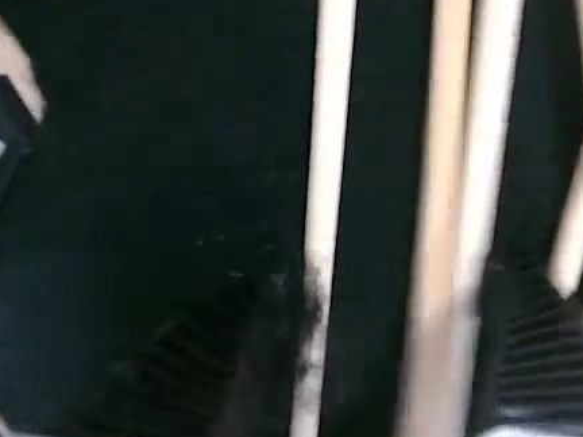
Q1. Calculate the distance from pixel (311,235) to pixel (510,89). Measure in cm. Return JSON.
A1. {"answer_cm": 4.5}

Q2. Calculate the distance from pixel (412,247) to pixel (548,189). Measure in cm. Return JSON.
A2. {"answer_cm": 2.7}

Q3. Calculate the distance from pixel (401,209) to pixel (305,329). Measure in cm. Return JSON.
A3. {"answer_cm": 3.2}

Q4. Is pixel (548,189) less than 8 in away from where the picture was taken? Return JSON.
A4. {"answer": true}

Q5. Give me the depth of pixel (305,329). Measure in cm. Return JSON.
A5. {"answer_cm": 12.4}

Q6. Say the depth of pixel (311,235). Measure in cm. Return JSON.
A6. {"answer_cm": 11.7}

